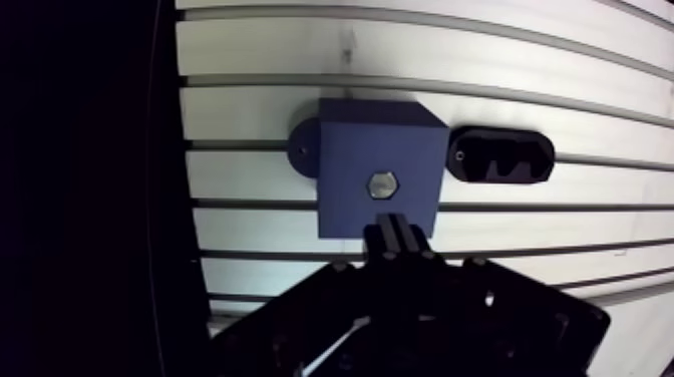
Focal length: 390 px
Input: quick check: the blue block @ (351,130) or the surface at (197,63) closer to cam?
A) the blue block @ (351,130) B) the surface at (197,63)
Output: A
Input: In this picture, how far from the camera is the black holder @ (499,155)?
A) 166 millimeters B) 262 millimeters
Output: B
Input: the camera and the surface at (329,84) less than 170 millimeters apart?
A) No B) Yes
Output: A
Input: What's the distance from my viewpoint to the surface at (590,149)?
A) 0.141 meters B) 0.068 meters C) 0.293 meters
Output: C
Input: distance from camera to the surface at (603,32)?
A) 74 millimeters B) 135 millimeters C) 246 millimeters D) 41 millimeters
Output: C
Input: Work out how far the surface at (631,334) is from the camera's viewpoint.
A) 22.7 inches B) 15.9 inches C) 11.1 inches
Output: B
